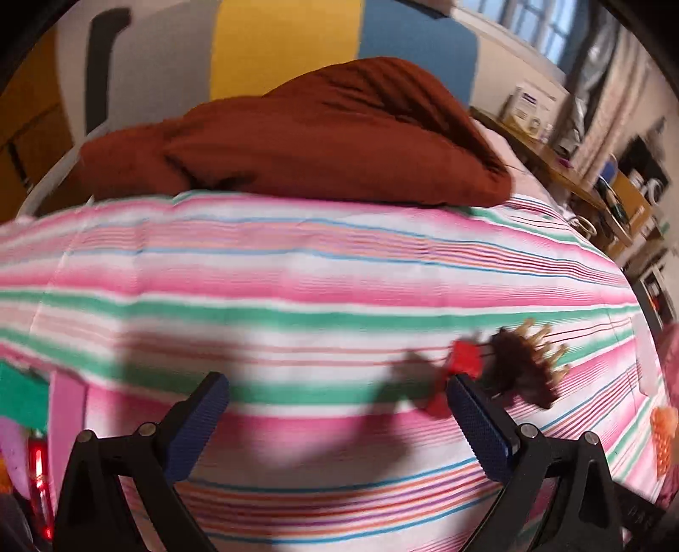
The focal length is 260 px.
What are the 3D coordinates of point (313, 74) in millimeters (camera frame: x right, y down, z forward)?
(-39, -374, 319)

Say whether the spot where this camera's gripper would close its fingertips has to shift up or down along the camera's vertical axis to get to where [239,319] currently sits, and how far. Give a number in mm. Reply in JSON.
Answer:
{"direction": "up", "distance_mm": 21}

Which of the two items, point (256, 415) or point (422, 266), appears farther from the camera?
point (422, 266)

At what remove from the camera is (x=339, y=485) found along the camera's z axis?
0.107 metres

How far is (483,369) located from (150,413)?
0.697 feet

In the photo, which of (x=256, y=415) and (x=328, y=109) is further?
(x=328, y=109)

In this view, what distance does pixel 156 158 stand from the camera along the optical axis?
0.653 ft

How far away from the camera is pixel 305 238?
191 millimetres

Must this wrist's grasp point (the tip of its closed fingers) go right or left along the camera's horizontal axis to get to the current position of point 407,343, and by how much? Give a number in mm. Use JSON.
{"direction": "right", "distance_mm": 45}

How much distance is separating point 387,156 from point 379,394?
0.604ft

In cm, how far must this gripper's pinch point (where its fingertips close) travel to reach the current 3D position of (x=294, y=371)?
2.5

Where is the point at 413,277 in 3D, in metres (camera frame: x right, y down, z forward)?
(0.058, -0.015, 0.191)

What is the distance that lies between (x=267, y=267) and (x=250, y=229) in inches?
1.59

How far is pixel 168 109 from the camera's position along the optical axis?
18.54 inches

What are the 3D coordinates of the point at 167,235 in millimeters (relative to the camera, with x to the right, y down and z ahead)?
(-137, -50, 175)

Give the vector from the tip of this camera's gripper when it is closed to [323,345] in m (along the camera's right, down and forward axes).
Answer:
(-0.008, -0.007, 0.020)

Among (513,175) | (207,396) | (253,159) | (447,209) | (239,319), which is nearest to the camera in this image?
(207,396)

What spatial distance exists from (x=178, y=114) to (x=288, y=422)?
0.799m

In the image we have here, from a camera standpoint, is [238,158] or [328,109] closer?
[238,158]

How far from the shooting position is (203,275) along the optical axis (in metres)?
0.161

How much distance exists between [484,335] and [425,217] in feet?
0.400

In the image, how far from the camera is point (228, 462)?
104 mm

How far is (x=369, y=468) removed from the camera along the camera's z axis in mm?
115

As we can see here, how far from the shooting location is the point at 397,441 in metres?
0.125

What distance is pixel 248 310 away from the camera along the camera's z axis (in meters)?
0.153

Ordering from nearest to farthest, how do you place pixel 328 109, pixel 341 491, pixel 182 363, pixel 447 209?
pixel 341 491, pixel 182 363, pixel 447 209, pixel 328 109

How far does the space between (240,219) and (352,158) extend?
0.343 feet
